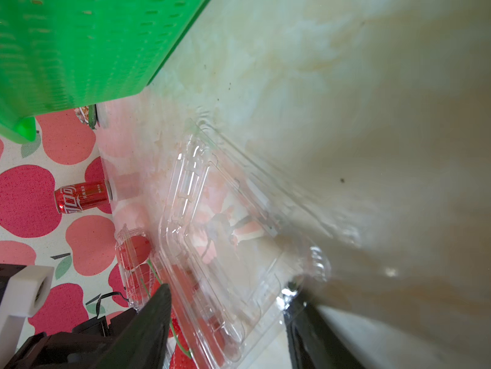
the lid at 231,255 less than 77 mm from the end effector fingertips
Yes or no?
Yes.
